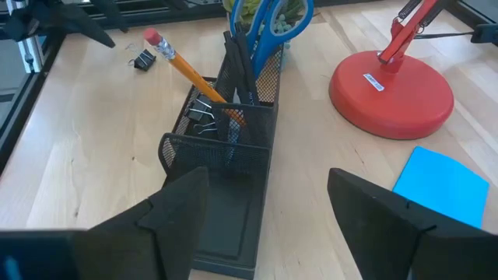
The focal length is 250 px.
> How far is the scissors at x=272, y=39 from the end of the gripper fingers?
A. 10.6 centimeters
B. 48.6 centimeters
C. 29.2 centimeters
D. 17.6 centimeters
D
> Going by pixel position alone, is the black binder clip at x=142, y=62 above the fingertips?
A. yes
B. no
A
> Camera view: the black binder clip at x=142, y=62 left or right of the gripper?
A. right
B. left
B
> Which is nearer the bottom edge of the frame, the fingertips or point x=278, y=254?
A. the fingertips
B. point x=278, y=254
B
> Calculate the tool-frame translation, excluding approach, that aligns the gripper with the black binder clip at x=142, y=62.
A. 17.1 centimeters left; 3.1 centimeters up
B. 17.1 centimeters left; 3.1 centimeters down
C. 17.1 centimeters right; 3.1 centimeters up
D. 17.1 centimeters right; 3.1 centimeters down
A
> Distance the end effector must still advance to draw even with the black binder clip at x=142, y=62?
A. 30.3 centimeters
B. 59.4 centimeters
A
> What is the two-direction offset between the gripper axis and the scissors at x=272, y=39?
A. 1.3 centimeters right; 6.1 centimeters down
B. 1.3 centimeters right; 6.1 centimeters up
B
